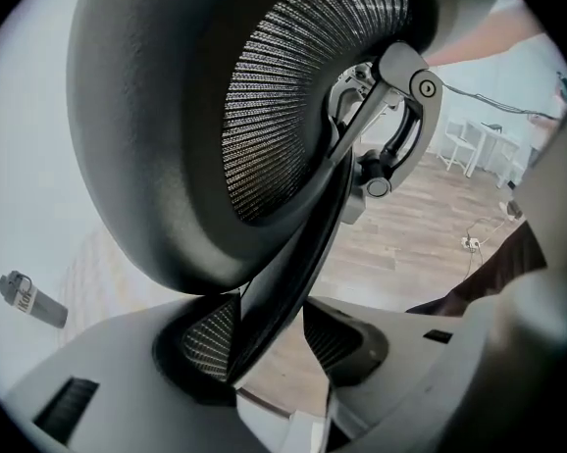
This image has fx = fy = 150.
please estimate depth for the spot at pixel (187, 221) Approximately 52 mm
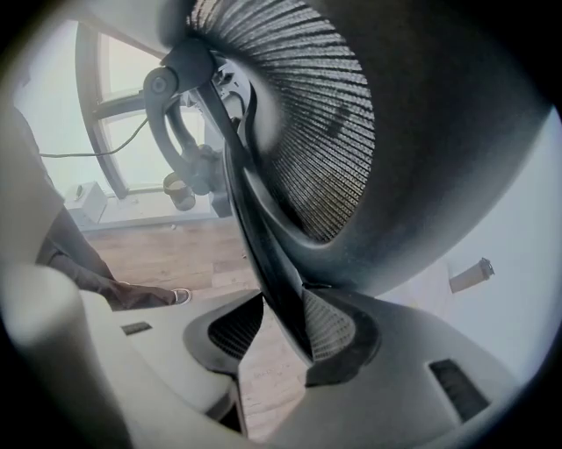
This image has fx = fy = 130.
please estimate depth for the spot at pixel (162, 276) Approximately 743 mm
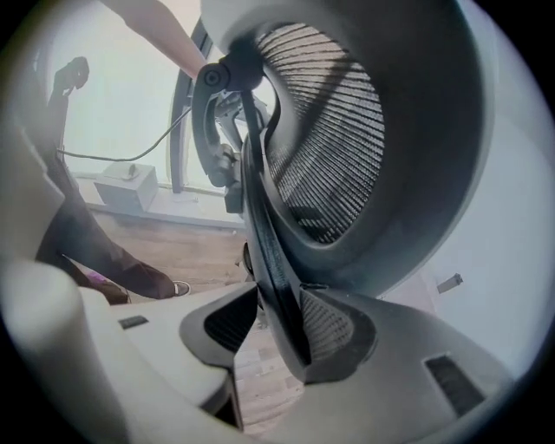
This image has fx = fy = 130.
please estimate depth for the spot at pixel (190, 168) Approximately 1030 mm
